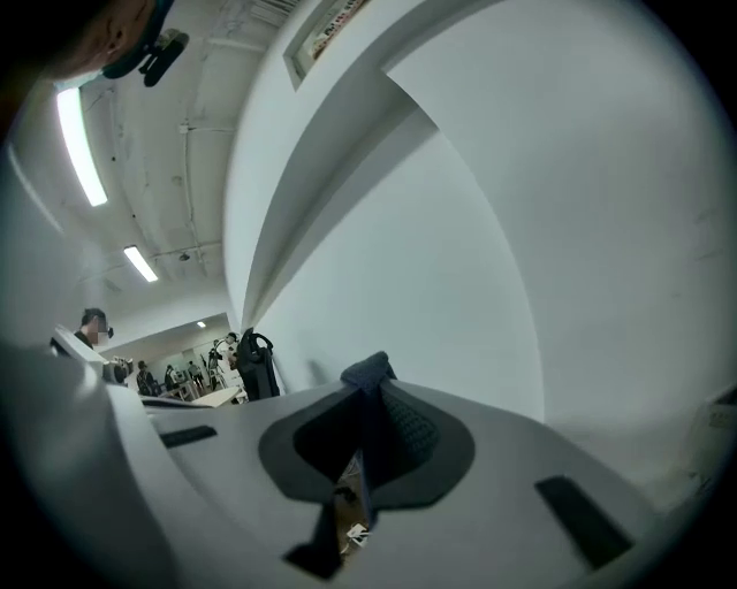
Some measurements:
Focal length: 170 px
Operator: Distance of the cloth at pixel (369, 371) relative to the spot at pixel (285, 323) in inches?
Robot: 52 in
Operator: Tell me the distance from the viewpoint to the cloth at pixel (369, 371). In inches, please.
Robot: 4 in
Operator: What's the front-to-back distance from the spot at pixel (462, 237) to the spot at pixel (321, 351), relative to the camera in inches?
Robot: 22 in
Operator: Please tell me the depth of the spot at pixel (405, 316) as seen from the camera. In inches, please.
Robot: 18 in
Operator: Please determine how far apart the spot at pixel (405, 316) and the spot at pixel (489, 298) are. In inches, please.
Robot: 9 in
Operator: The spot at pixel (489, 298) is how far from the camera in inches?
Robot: 12 in
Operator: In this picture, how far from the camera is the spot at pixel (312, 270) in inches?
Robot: 29 in
